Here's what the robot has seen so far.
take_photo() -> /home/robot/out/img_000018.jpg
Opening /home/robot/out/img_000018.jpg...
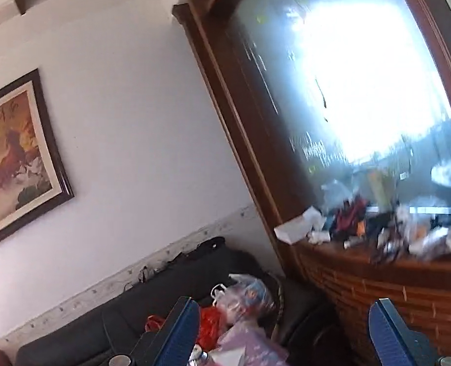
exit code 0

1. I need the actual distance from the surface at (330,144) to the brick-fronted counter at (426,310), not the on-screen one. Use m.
~0.82 m
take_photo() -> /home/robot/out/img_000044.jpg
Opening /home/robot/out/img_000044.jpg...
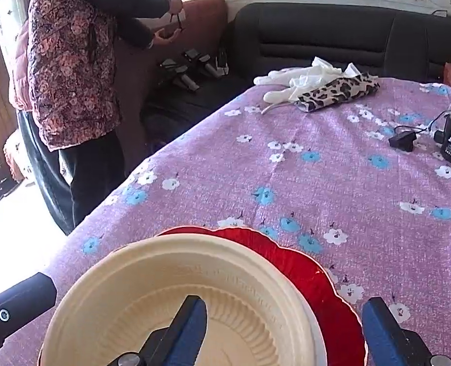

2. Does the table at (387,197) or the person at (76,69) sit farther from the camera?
the person
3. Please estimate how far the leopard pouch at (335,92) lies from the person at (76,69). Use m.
~0.73 m
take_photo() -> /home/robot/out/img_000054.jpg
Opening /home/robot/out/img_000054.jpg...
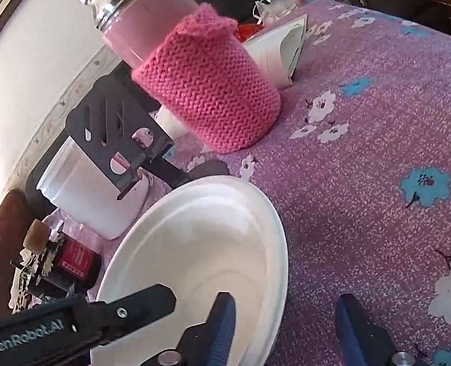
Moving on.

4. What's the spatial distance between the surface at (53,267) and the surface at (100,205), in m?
~0.08 m
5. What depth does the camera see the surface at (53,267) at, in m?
~0.27 m
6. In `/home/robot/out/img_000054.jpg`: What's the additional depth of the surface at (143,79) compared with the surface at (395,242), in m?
~0.09 m
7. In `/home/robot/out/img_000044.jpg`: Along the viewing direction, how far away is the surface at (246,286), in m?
~0.16 m
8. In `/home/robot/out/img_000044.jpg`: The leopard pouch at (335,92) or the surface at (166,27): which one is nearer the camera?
the leopard pouch at (335,92)
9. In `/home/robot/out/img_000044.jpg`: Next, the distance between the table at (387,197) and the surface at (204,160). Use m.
~0.21 m
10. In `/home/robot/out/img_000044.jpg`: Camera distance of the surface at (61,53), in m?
~0.74 m
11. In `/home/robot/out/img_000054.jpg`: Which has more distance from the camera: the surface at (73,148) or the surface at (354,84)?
the surface at (73,148)
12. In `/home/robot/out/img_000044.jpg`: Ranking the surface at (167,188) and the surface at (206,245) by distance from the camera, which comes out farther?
the surface at (167,188)
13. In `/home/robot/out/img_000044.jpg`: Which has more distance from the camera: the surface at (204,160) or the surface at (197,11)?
the surface at (197,11)
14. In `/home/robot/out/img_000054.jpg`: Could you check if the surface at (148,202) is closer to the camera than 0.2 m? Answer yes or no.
no
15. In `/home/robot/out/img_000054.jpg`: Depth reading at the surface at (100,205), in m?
~0.29 m
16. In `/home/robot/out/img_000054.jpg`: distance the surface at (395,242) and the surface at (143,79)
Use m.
~0.19 m
